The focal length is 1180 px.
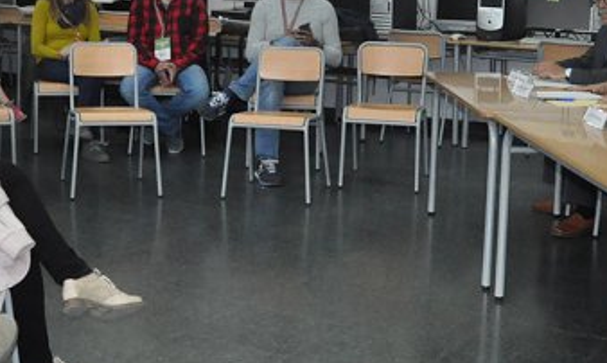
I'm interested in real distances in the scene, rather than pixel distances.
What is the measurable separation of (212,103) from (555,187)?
2.37m

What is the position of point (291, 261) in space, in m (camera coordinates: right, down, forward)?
(-0.05, 0.33, 4.89)

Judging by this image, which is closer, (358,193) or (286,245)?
(286,245)

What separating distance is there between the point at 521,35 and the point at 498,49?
309 mm

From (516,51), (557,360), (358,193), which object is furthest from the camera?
(516,51)

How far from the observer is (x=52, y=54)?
703 cm

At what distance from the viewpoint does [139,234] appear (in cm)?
519

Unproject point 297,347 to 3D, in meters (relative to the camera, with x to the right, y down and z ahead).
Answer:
(-0.02, 0.53, 3.81)

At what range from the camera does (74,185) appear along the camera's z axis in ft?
19.2

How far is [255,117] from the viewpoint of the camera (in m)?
6.14

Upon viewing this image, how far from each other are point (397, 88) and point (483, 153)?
1.26 m

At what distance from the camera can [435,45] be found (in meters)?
7.44

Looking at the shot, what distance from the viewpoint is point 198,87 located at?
7.00 metres

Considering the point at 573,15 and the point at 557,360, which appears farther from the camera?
the point at 573,15

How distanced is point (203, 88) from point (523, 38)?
2.33 m

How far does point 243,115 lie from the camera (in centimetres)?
614

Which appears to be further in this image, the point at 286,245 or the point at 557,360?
the point at 286,245

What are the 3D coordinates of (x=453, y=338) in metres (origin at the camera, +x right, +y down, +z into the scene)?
(0.49, 0.52, 4.00)

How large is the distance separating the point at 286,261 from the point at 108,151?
2.58 meters

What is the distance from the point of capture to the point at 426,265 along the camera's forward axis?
493 centimetres

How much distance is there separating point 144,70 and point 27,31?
2.24 m

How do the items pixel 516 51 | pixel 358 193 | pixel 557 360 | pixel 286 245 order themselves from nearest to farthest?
pixel 557 360 < pixel 286 245 < pixel 358 193 < pixel 516 51

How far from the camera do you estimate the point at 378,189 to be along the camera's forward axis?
6462mm
